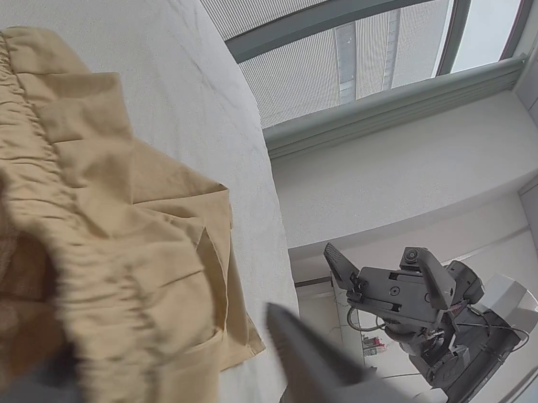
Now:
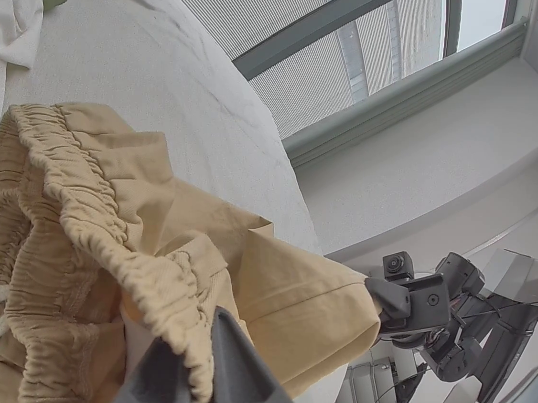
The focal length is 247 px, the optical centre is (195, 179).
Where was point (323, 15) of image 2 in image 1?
[323, 12]
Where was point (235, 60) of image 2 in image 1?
[227, 41]
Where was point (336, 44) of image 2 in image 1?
[332, 45]
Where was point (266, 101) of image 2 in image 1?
[252, 87]
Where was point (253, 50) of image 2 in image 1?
[247, 34]
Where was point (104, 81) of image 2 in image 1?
[73, 20]
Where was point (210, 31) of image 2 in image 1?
[207, 8]
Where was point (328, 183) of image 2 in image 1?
[303, 178]
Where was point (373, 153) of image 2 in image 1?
[350, 157]
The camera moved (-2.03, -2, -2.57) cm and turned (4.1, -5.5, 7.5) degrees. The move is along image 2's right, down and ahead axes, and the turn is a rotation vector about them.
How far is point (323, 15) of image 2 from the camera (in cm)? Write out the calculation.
In image 1: (323, 12)
Lens distortion: too large to triangulate
Estimated depth ≈ 111.2 cm
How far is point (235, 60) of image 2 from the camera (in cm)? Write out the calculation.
In image 1: (227, 41)
Lens distortion: too large to triangulate
Estimated depth ≈ 138.4 cm
